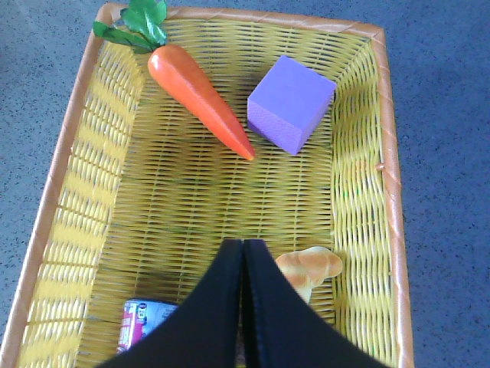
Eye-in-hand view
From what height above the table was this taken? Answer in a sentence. The lens's height over the table is 14.7 in.
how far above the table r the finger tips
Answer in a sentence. To bring its tips level with the table, the hand must descend 9.9 in.
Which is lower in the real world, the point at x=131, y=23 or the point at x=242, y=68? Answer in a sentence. The one that's lower is the point at x=242, y=68.
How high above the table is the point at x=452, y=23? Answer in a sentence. Relative to the table, the height of the point at x=452, y=23 is 0.0 in.
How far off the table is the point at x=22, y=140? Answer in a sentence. Measured up from the table, the point at x=22, y=140 is at 0.0 in.
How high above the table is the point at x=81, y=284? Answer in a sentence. The point at x=81, y=284 is 1.4 in above the table.
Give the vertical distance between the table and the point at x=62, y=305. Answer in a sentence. The point at x=62, y=305 is 2.0 in above the table.
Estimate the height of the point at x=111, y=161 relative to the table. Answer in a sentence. The point at x=111, y=161 is 1.2 in above the table.
